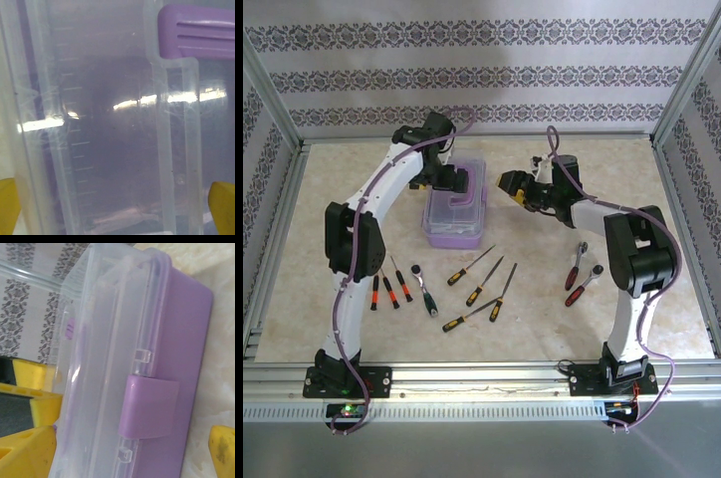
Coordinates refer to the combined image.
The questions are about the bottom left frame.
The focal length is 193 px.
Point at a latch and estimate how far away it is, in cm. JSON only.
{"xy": [148, 408], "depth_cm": 15.2}
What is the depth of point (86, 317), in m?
0.14
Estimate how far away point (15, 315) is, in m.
0.65
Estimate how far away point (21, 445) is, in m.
0.07
